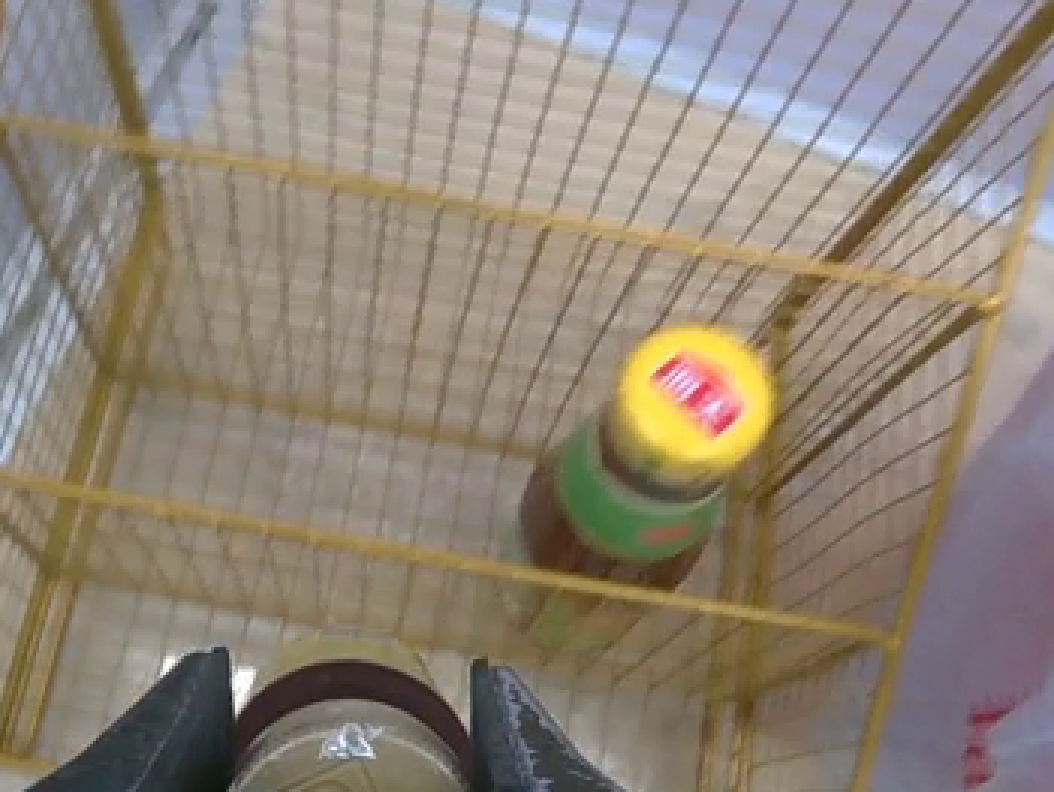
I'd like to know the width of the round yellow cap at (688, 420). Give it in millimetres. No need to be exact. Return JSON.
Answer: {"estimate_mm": 31}
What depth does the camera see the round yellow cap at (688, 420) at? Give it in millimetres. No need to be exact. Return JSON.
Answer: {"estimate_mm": 244}
